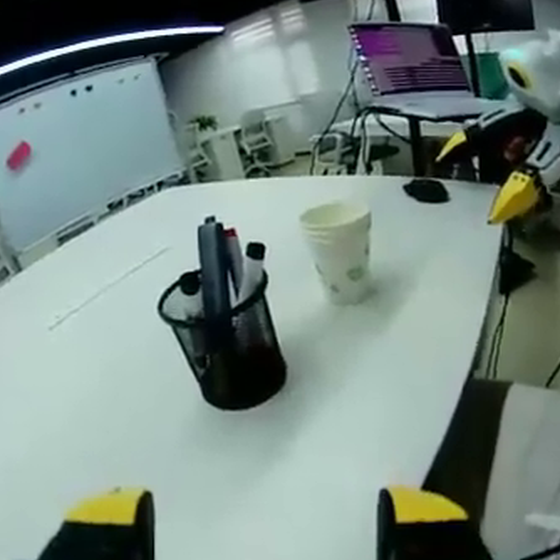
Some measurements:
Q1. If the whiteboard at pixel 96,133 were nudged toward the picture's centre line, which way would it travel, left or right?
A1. right

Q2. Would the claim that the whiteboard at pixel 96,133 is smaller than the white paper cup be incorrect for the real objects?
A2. yes

